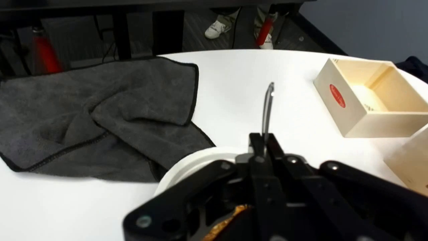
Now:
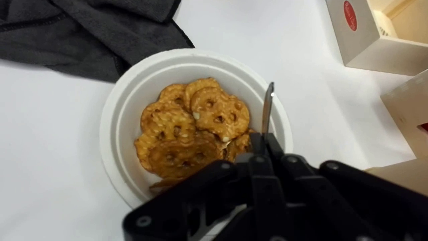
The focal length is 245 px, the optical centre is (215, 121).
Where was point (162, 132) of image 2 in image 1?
hidden
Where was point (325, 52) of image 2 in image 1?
[323, 128]
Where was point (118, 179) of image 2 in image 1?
out of view
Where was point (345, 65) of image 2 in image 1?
[344, 136]
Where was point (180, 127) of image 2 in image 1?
hidden
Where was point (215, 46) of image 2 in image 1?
[228, 137]
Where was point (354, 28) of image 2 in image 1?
[343, 106]
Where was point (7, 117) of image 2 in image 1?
[61, 227]
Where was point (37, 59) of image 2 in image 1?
[87, 172]
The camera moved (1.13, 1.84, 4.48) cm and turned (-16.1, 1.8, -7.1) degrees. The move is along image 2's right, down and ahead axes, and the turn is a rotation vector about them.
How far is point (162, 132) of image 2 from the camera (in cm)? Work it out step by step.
Same point in image 1: hidden, so can't triangulate
Estimated depth ≈ 21.1 cm
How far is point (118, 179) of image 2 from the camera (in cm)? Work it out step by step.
Same point in image 1: out of view, so can't triangulate
Estimated depth ≈ 16.4 cm
